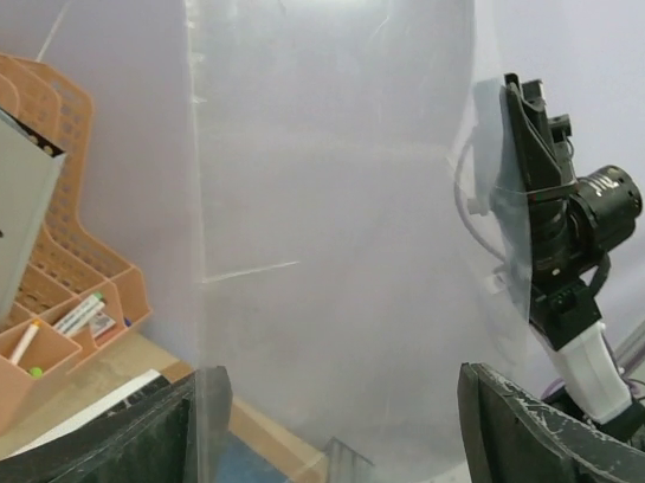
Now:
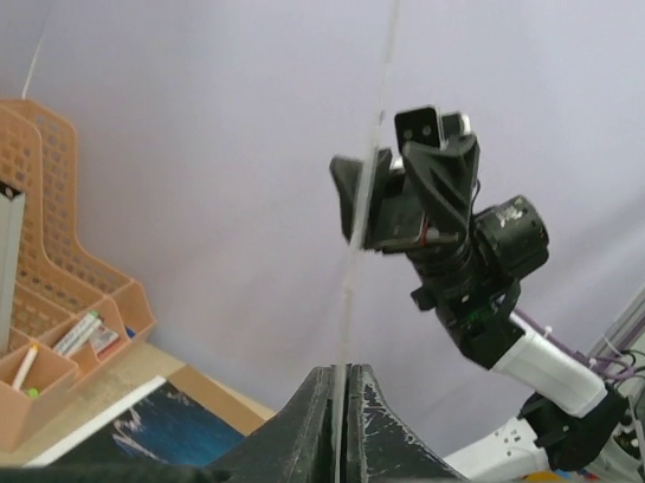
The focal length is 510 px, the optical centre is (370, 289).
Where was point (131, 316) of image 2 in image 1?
[128, 304]
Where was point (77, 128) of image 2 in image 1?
[93, 101]
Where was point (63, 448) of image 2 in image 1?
[53, 437]
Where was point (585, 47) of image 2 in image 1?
[615, 83]
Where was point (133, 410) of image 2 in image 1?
[127, 402]
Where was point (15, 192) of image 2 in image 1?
[57, 150]
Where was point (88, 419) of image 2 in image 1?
[81, 408]
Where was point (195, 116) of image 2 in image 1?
[223, 103]
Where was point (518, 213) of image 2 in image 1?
moved
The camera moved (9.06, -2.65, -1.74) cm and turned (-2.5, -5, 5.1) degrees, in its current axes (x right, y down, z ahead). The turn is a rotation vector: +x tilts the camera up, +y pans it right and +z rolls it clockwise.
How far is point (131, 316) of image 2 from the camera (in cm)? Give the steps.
In image 1: (128, 304)
Lens distortion: small
Without the rotation = (128, 304) rotated by (2.5, 5, -5.1) degrees = (182, 300)
Disparity in x = 182 − 131 = 51 px
Pixels from centre = 182 − 370 = -188 px
Depth = (focal length × move right − pixels from centre × move ahead) ÷ disparity = (510 × 9.06 − (-188) × (-1.74)) ÷ 51 = (4620.6 − 327.12) ÷ 51 = 4293.48 ÷ 51 = 84.2 cm
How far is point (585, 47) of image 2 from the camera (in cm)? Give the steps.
In image 1: (615, 83)
Lens distortion: small
Without the rotation = (615, 83) rotated by (2.5, 5, -5.1) degrees = (656, 22)
Disparity in x = 656 − 585 = 71 px
Pixels from centre = 656 − 370 = 286 px
Depth = (focal length × move right − pixels from centre × move ahead) ÷ disparity = (510 × 9.06 − 286 × (-1.74)) ÷ 71 = (4620.6 − (-497.64)) ÷ 71 = 5118.24 ÷ 71 = 72.1 cm
